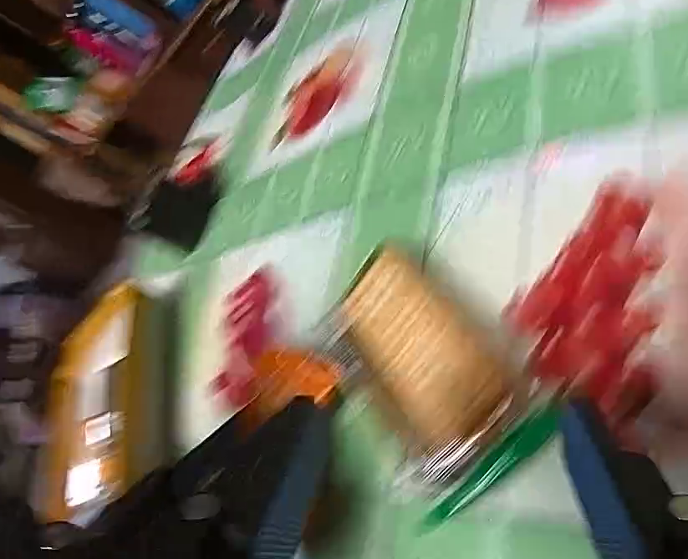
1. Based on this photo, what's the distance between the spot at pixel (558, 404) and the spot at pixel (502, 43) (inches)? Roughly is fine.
Just about 7 inches.
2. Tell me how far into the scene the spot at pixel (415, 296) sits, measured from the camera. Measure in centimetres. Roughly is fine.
Roughly 18 centimetres from the viewpoint.
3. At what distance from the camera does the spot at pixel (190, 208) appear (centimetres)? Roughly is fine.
Estimated at 40 centimetres.
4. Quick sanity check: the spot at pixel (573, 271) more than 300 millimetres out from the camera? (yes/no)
No
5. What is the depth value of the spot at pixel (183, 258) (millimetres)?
Approximately 432 millimetres.
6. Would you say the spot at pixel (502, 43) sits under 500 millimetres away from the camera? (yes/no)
Yes
